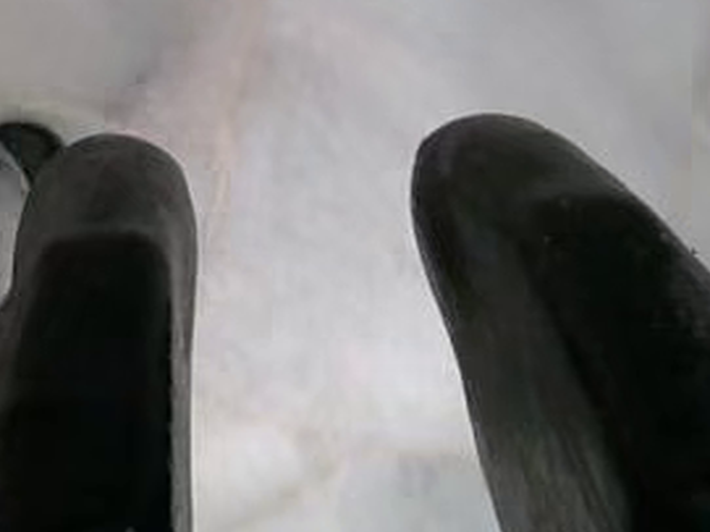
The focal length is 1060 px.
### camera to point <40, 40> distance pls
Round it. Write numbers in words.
Fifty-nine centimetres.

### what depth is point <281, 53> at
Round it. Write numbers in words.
Sixty-two centimetres.

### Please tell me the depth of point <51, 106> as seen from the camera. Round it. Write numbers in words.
Sixty centimetres.

